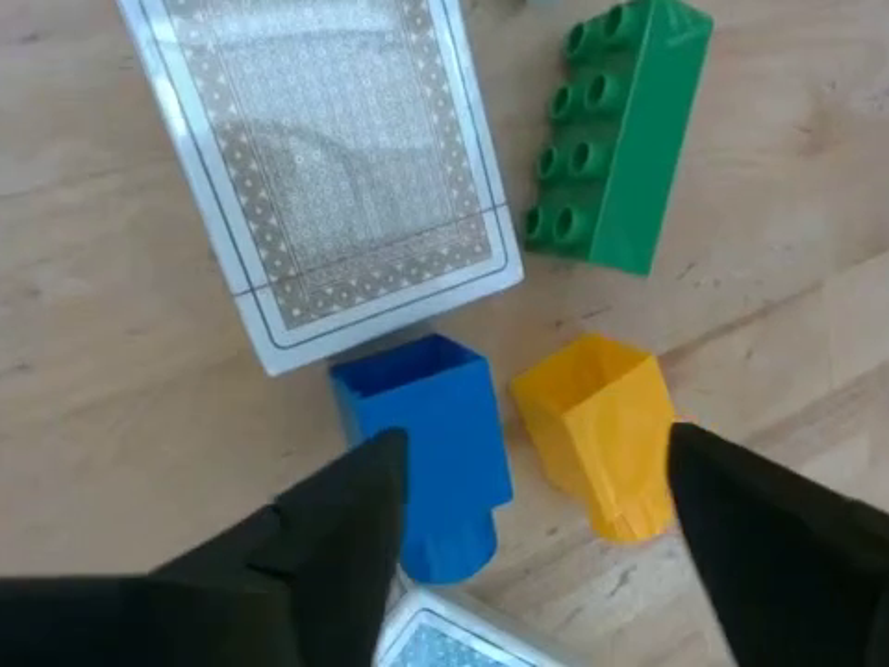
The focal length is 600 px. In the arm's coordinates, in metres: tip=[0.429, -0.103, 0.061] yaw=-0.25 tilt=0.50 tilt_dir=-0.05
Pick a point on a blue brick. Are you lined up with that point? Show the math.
Blue brick: pixel (434, 445)
Spot straight below the gripper: (461, 395)
Error right in the image: about -0.007 m
Error up in the image: about -0.010 m
Image right, in the arm's axes = (cos(yaw), sin(yaw)) = (cos(-0.25), sin(-0.25)) = (0.969, -0.247)
Image up, in the arm's axes = (-sin(yaw), cos(yaw)) = (0.247, 0.969)
Move = error right * image right + error up * image up = -0.007 * (0.969, -0.247) + (-0.010) * (0.247, 0.969) = (-0.009, -0.008) m
Goal = tip + move = (0.429, -0.103) + (-0.009, -0.008) = (0.420, -0.111) m
Length of the move = sqrt((-0.009)^2 + (-0.008)^2) = 0.012 m
Lined up (within 0.02 m)? 0.012 < 0.02, so yes
